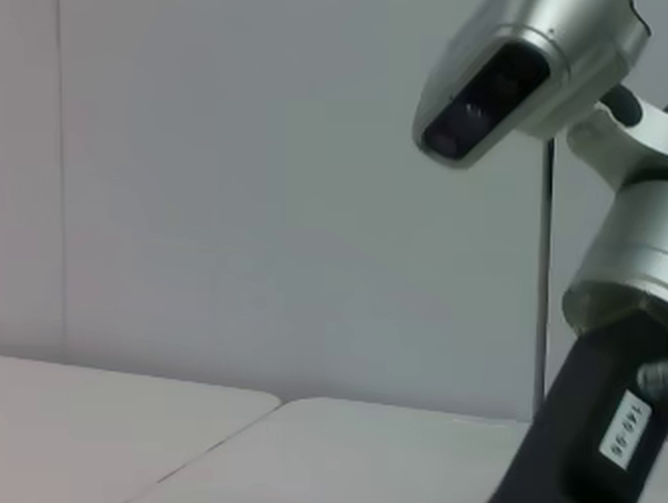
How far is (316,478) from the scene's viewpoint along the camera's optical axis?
27.22 inches

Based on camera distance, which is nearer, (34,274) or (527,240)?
(527,240)

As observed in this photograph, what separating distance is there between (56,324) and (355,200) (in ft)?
0.863

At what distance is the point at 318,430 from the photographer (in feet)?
2.523

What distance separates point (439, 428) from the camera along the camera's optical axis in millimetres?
772

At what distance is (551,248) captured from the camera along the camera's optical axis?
0.758 metres

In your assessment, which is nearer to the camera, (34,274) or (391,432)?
(391,432)

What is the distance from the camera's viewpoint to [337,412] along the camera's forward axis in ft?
2.641

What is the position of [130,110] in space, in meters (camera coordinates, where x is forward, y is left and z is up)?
(0.875, 0.143, 0.100)

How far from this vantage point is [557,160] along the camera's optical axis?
74.6cm

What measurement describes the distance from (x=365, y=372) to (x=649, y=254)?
44.2 centimetres

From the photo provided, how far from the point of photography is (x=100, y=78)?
2.890 feet

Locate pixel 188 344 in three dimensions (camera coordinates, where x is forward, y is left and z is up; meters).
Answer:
(0.885, 0.103, -0.066)

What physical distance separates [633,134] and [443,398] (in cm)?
41.1

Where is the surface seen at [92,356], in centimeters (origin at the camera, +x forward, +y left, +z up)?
(92.0, 17.6, -7.7)

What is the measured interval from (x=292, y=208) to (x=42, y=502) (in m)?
0.264

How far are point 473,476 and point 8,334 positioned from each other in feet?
1.368

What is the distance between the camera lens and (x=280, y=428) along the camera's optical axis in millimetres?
774

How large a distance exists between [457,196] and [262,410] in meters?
0.191

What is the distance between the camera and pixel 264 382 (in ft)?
2.829
